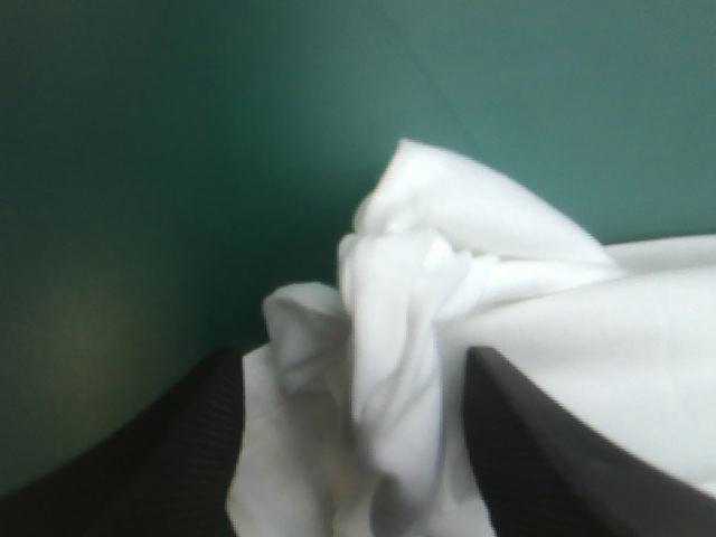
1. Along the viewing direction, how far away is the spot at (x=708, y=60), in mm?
163 millimeters
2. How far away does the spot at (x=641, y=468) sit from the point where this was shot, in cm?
7.4 centimeters
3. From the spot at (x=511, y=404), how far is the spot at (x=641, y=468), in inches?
0.8 inches
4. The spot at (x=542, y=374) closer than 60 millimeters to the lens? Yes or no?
No
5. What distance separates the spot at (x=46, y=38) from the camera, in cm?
15.3 centimeters
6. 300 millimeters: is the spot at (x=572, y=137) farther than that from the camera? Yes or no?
No
